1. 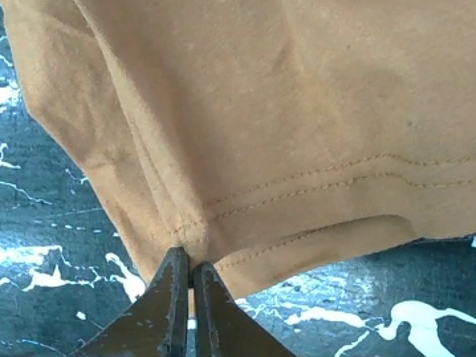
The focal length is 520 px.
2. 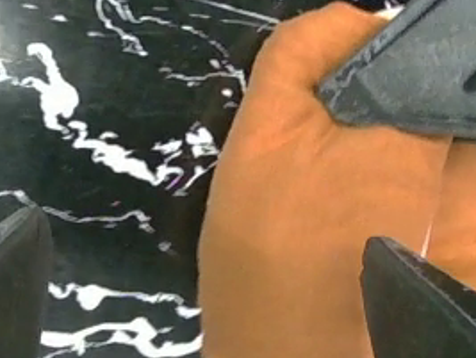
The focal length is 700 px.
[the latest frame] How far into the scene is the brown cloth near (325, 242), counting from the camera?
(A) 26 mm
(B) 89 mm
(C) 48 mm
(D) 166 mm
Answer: D
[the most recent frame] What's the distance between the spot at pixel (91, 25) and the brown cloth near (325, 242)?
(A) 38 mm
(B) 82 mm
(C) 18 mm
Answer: B
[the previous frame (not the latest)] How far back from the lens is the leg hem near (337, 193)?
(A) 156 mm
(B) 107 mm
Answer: A
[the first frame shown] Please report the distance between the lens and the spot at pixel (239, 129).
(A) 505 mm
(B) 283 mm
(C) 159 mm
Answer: C
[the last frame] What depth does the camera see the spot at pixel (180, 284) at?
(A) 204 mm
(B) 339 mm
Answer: A
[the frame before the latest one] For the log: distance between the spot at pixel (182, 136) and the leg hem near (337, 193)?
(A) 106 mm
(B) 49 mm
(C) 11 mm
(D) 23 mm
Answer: B
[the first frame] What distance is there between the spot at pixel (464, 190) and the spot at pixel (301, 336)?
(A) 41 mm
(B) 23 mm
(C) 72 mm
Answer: C
